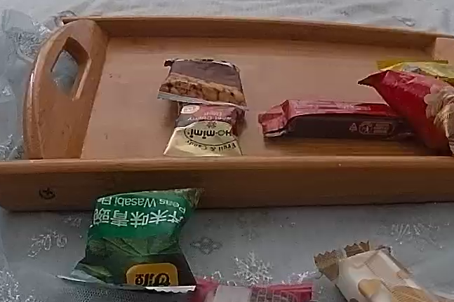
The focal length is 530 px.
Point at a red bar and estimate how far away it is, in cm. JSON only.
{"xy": [334, 119], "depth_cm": 29.8}
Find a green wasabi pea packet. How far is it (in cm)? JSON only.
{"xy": [138, 239], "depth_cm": 19.9}
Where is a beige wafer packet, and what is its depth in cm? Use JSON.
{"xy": [395, 298], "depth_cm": 17.4}
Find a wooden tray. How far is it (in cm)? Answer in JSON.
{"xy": [304, 180], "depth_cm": 24.8}
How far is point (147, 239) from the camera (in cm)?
19.9
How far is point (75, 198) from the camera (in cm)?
23.4
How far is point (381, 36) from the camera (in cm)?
47.2
